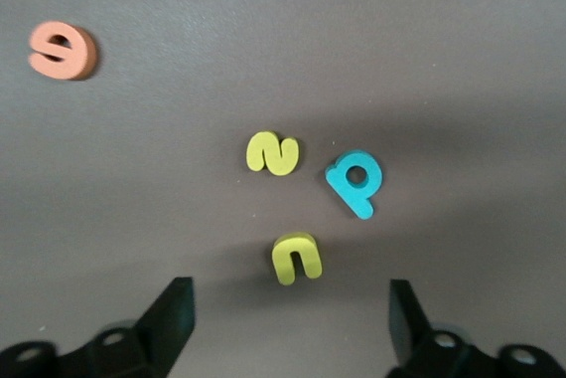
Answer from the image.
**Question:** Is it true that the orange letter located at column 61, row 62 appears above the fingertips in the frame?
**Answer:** yes

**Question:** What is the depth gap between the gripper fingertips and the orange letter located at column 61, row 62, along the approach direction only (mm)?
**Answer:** 27 mm

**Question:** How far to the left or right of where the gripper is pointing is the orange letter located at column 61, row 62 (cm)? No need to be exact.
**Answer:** left 11 cm

